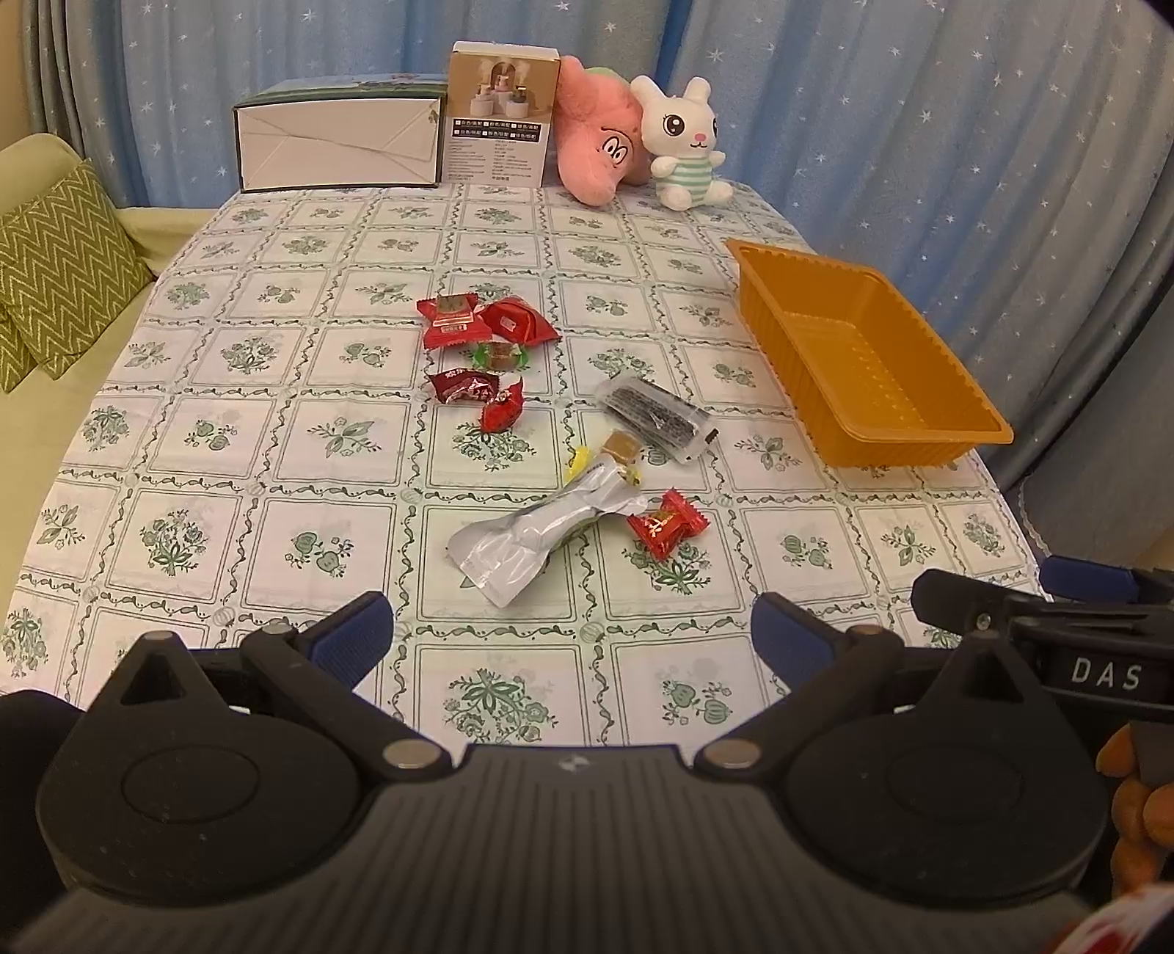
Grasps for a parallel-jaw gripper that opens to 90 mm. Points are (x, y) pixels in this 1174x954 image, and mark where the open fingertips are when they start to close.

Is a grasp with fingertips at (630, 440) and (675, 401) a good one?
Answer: Yes

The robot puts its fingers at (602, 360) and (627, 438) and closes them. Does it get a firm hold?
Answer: No

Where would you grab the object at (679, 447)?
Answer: [[594, 431], [652, 378]]

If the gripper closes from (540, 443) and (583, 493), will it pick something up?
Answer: No

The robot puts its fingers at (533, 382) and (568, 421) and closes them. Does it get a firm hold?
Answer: No

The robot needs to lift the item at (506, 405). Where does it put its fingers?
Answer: [[490, 397], [522, 435]]

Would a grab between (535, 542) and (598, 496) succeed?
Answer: No

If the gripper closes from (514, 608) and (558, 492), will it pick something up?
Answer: No

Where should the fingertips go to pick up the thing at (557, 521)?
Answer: [[544, 489], [603, 545]]

